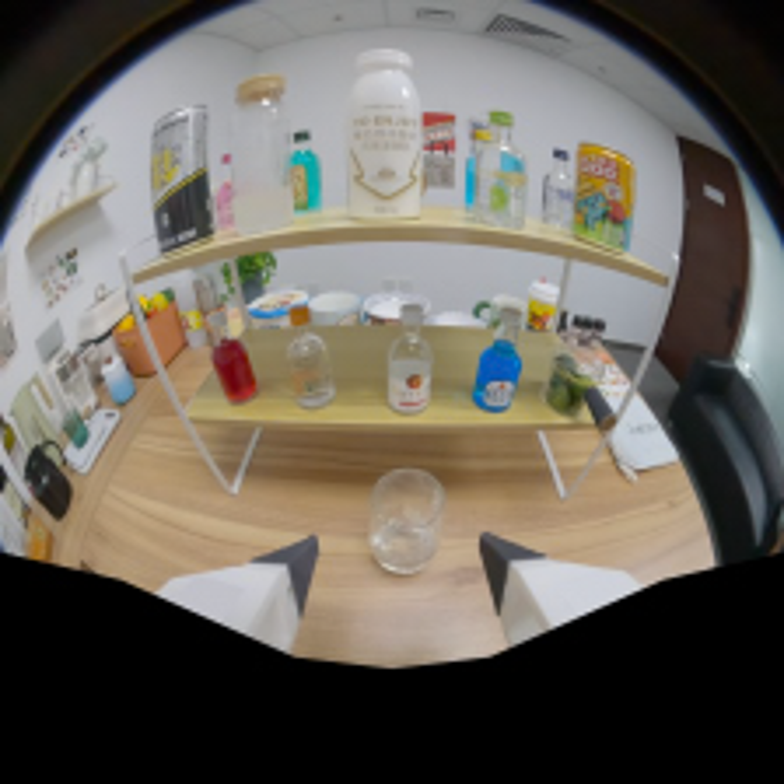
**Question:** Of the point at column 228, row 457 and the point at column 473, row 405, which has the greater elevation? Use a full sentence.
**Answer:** The one that's higher is the point at column 473, row 405.

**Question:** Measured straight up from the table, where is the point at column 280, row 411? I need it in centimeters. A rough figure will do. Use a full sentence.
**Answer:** Measured up from the table, the point at column 280, row 411 is at 16 cm.

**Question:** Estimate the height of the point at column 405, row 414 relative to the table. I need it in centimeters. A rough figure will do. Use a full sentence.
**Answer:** Measured up from the table, the point at column 405, row 414 is at 16 cm.

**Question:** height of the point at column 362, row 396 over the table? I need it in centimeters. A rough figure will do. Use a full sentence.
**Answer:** The point at column 362, row 396 is 16 cm above the table.

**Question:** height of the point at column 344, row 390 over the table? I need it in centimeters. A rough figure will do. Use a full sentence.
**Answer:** Relative to the table, the height of the point at column 344, row 390 is 16 cm.

